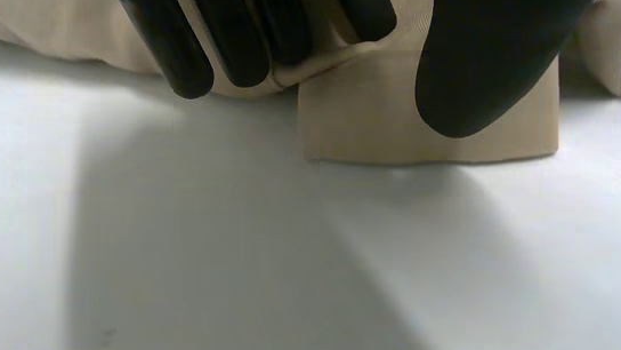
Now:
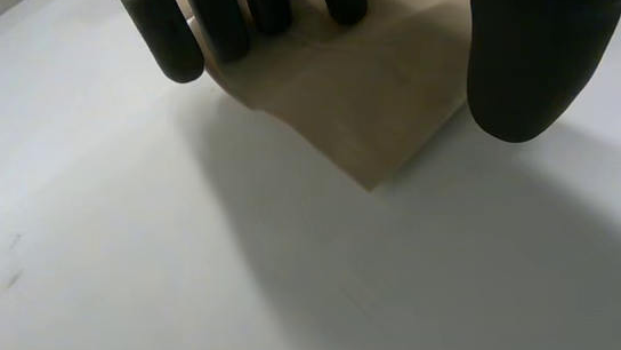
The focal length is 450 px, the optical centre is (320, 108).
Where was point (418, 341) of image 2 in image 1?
out of view
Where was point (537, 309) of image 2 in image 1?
out of view
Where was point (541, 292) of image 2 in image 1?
out of view
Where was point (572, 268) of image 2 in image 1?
out of view
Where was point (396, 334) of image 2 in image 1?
out of view
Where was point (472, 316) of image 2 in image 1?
out of view
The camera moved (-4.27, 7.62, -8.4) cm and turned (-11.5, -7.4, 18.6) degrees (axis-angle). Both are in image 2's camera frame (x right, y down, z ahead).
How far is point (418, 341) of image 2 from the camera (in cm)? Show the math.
In image 1: out of view, so can't triangulate
Depth by eye ≈ 23.1 cm
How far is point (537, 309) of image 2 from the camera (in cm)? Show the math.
In image 1: out of view, so can't triangulate
Depth by eye ≈ 22.4 cm
